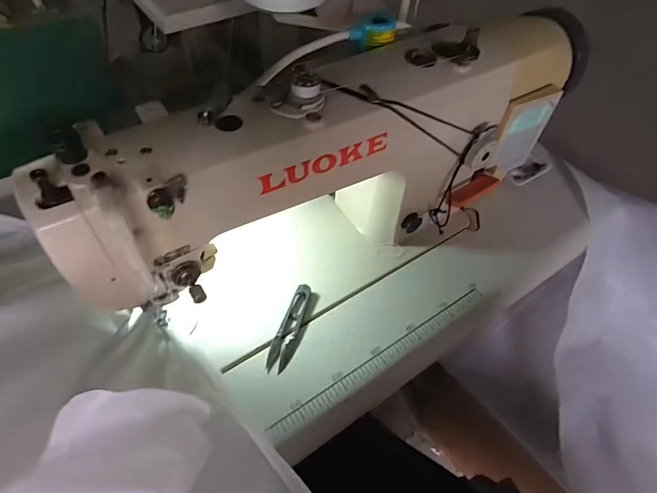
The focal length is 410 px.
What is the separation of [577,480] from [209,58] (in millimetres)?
2007

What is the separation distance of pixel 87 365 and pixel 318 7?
68.2cm

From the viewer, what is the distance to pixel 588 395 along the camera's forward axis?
2.076 ft

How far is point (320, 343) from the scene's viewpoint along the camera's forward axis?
44.5 cm

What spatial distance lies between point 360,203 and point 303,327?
0.18 m

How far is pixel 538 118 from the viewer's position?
1.576 feet

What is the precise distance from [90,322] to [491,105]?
47.2 cm

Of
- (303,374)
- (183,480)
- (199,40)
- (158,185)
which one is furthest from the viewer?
(199,40)

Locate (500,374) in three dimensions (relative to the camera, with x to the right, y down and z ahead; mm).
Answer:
(293, 219, 694)

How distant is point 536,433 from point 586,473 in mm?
103

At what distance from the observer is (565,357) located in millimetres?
638

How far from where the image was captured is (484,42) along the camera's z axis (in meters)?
0.50

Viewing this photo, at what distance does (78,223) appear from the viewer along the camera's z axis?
263 millimetres

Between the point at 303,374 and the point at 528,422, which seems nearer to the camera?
the point at 303,374

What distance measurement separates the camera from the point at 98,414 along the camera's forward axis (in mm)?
235

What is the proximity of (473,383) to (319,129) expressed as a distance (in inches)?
24.44

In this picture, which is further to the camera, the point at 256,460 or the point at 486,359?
the point at 486,359

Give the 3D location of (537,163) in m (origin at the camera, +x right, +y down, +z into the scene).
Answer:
(0.337, -0.134, 0.658)

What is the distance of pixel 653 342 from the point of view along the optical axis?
0.69m

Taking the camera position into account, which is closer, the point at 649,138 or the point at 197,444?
the point at 197,444

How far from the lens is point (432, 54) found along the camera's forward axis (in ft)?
1.28

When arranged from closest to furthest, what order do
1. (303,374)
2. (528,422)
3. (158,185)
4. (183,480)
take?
1. (158,185)
2. (183,480)
3. (303,374)
4. (528,422)

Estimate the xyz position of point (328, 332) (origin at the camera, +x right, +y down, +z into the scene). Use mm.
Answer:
(0, 96, 455)
